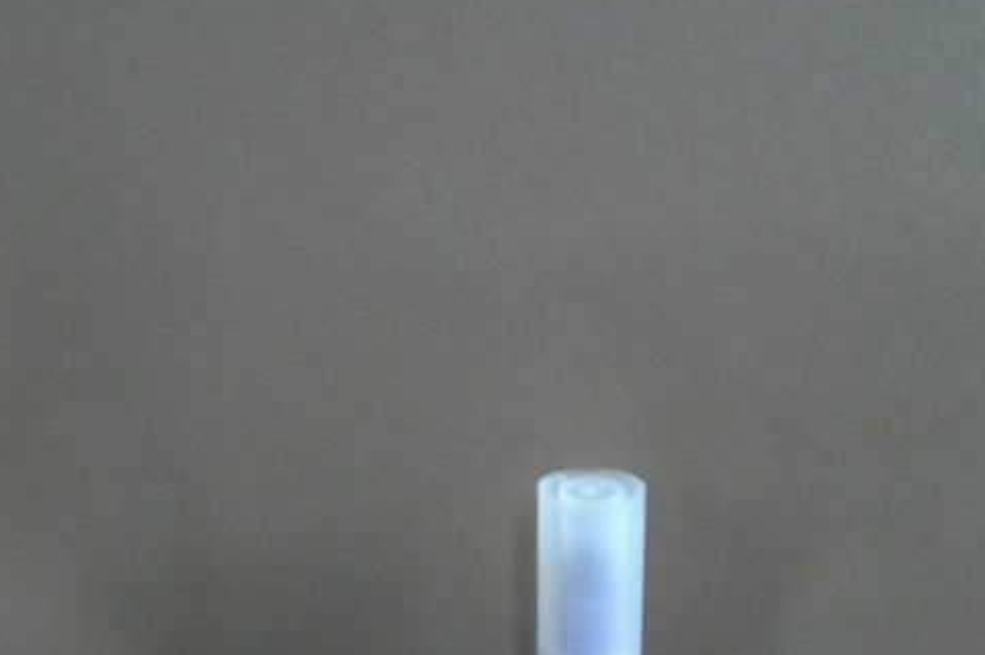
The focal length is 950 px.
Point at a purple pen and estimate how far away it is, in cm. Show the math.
Position in the image: (590, 508)
Opposite edges: (537, 632), (639, 632)
Apparent size = 639 - 537 = 102 px
Real size: about 1.5 cm
Distance = focal length * real size / apparent size = 950 * 1.5 / 102 = 14.0 cm
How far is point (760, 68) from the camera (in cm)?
14.5
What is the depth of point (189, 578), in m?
0.157
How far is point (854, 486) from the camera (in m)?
0.154
